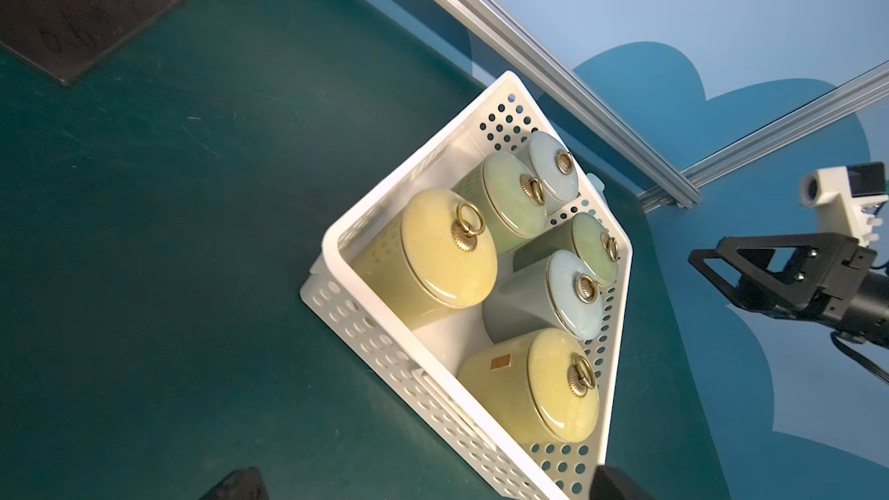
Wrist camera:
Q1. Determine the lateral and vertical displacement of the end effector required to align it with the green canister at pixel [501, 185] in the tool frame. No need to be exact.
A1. To line the gripper up with the green canister at pixel [501, 185] in its own frame, it should move 0.06 m right and 0.03 m up.

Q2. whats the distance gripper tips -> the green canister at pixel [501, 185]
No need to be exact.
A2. Around 0.23 m to the green canister at pixel [501, 185].

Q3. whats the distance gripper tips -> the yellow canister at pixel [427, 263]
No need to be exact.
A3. Around 0.12 m to the yellow canister at pixel [427, 263].

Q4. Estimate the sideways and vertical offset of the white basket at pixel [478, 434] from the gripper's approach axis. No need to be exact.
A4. The sideways and vertical offset from the gripper's axis to the white basket at pixel [478, 434] is 0.03 m right and 0.09 m down.

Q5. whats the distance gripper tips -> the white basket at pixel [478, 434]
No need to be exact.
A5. Around 0.13 m to the white basket at pixel [478, 434].

